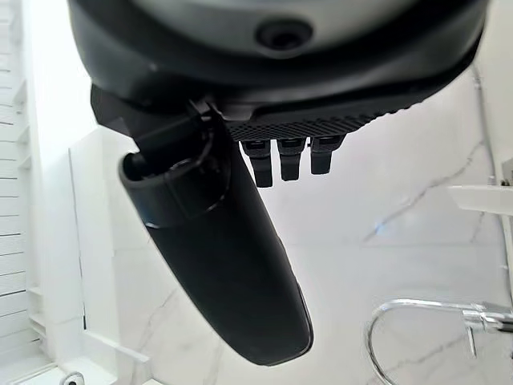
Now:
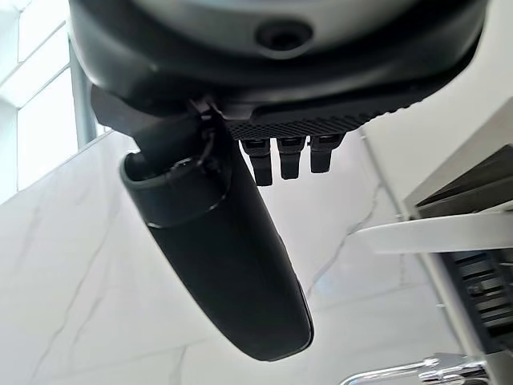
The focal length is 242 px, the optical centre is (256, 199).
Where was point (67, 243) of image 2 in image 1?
hidden
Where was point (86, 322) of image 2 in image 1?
hidden
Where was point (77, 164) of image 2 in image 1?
hidden
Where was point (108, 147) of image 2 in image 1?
hidden
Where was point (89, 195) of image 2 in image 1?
hidden
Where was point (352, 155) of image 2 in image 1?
[459, 105]
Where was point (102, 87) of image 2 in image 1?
on the gripper
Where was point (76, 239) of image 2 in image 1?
hidden
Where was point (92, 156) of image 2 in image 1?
hidden
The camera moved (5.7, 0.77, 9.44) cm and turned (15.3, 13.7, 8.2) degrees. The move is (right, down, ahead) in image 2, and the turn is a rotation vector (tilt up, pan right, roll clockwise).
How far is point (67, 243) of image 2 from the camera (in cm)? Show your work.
Match in image 1: hidden, so can't triangulate
Estimated depth ≈ 91.9 cm
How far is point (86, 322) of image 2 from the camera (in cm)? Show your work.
Match in image 1: hidden, so can't triangulate
Estimated depth ≈ 82.0 cm
